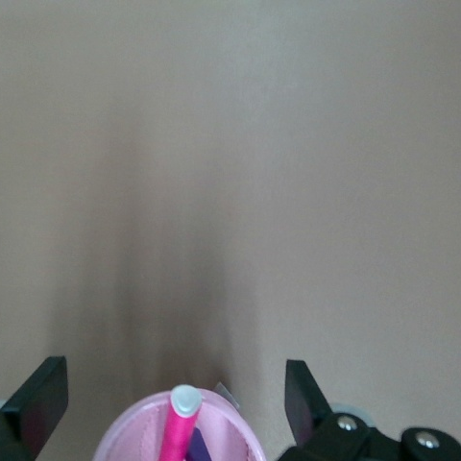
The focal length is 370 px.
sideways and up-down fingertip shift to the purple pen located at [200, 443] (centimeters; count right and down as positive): [0.9, 5.4]
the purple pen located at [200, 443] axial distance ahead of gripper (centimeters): 2.4
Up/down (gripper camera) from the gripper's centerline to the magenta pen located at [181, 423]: down
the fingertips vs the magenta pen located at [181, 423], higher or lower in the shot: higher
